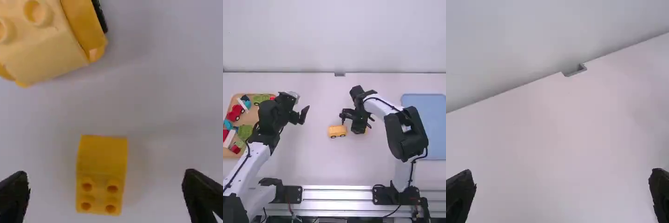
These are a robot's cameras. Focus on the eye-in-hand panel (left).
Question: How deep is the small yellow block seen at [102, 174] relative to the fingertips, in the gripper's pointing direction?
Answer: About 1.0 centimeters.

